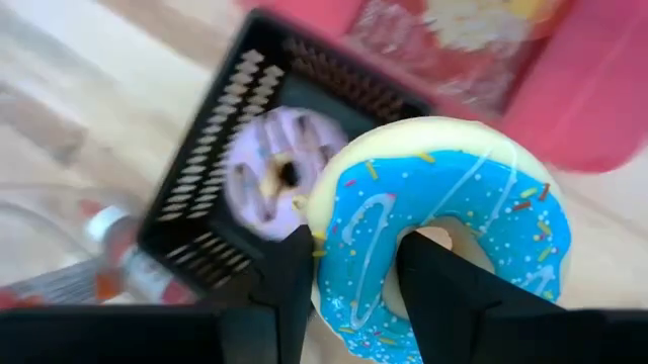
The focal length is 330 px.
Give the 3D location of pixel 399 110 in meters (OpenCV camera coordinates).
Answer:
(0.040, -0.038, 0.172)

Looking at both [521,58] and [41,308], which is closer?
[41,308]

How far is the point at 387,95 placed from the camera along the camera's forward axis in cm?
16.6

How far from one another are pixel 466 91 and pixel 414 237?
120mm

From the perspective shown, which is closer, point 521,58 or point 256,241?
point 521,58

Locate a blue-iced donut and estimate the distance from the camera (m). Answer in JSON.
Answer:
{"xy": [446, 222], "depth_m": 0.096}

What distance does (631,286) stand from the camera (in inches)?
7.19

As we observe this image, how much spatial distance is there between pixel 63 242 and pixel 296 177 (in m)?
0.224

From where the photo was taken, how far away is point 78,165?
0.874ft

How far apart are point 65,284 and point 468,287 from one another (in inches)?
10.29

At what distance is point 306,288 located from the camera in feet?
0.282

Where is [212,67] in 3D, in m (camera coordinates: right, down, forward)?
(-0.080, -0.084, 0.235)

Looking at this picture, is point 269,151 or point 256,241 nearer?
point 269,151

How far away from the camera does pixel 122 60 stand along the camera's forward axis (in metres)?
0.252

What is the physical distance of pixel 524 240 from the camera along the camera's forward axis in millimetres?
92

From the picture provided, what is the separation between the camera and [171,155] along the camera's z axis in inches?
9.68

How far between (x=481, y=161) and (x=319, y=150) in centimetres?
11.5

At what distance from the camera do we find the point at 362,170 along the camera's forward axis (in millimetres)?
87
